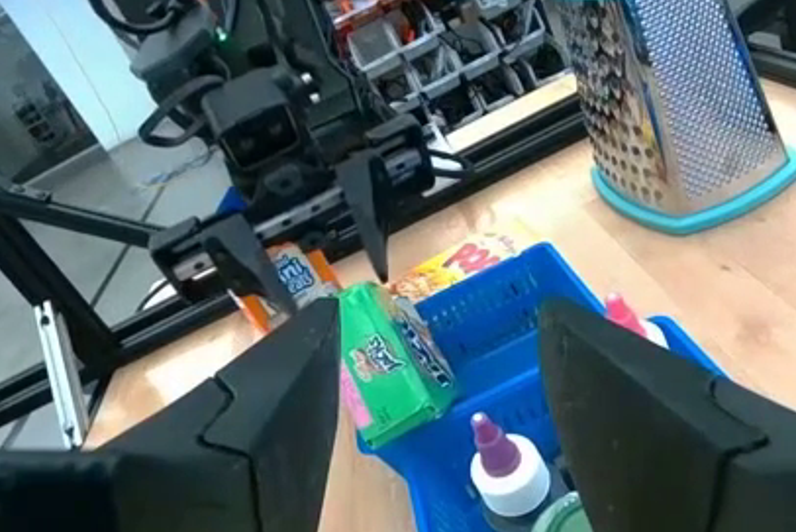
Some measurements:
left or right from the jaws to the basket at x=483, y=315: Right.
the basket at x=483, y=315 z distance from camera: 17.0 inches.
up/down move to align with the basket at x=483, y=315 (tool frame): 6.3 inches down.
